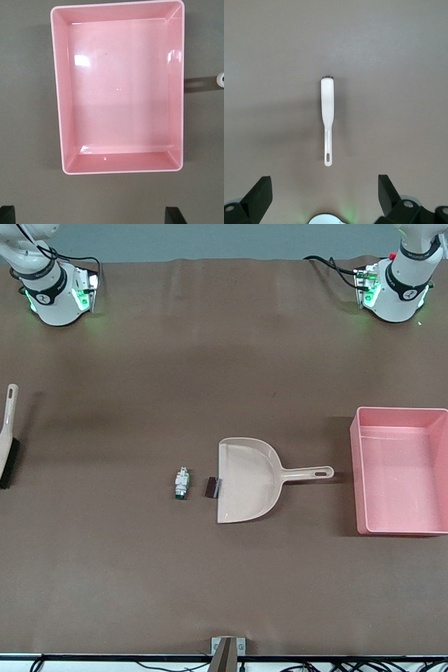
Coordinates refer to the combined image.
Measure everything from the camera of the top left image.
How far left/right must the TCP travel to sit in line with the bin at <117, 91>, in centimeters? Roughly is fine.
4 cm to the right

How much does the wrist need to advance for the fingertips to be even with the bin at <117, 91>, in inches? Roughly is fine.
17 in

